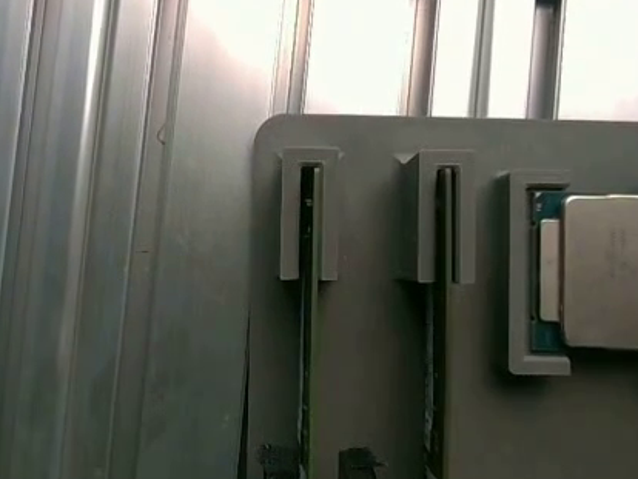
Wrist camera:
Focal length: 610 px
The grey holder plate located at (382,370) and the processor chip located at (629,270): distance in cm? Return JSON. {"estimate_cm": 7.5}
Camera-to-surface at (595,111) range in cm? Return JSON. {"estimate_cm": 19.7}
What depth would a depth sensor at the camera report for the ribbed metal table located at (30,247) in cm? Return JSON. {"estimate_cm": 18.8}
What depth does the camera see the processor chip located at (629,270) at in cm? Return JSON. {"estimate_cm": 17.2}
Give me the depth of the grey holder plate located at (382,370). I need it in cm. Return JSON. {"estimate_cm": 18.2}
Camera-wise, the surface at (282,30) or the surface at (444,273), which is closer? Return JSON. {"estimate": "surface at (444,273)"}
